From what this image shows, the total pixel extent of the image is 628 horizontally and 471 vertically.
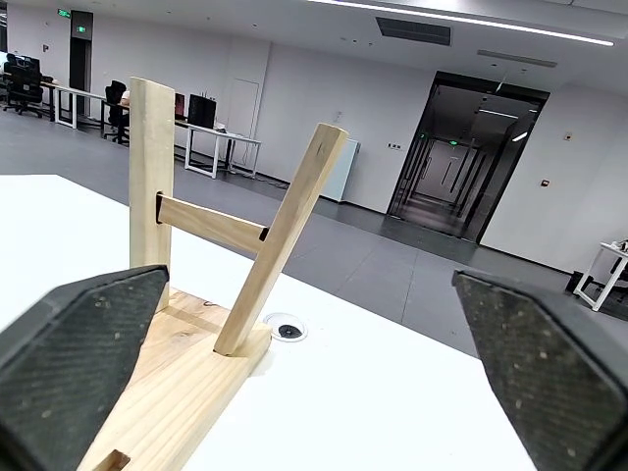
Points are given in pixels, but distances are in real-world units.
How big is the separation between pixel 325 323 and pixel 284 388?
0.426ft

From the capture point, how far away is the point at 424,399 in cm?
31.4

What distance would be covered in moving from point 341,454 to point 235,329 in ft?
0.439

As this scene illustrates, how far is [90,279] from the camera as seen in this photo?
0.223 feet

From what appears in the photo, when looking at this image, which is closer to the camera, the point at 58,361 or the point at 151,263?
the point at 58,361

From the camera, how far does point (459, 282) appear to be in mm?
92

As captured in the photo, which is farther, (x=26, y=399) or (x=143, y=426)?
(x=143, y=426)

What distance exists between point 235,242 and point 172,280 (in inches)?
7.28

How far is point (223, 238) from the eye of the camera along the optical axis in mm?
268

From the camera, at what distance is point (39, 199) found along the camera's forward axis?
52.9 cm

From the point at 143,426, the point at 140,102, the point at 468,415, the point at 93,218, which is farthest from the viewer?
the point at 93,218

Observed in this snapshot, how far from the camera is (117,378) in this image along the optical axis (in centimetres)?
7.1

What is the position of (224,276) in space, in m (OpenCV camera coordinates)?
(-0.134, 0.034, 0.449)

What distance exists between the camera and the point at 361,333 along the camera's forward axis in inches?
15.65

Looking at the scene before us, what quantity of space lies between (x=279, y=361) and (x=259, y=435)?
8.5 cm

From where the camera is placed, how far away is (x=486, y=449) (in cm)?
27.5

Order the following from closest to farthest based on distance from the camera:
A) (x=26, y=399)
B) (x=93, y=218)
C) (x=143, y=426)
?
(x=26, y=399)
(x=143, y=426)
(x=93, y=218)

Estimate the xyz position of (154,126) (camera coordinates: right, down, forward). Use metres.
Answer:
(-0.134, -0.108, 0.252)

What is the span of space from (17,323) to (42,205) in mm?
623

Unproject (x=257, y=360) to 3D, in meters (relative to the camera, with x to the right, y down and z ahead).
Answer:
(-0.055, 0.108, 0.299)

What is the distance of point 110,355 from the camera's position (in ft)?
0.225

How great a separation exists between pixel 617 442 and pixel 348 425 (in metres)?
0.249

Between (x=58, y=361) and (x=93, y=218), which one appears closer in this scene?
(x=58, y=361)
